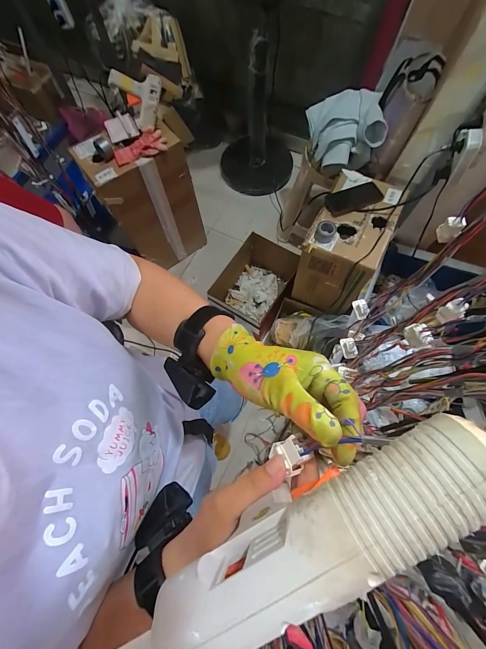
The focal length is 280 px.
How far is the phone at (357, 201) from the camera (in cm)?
85.4
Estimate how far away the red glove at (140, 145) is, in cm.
91.7
